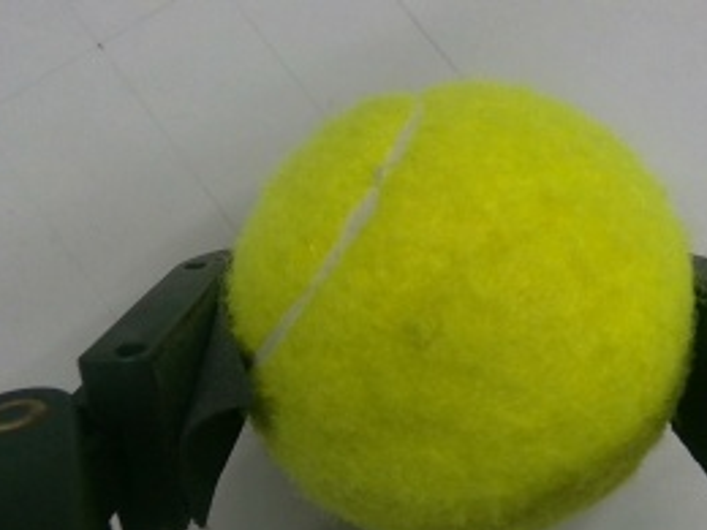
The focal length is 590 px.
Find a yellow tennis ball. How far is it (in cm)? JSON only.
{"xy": [458, 284], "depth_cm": 5.7}
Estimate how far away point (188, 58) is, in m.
0.131
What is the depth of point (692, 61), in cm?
14.0
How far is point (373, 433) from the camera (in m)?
0.061
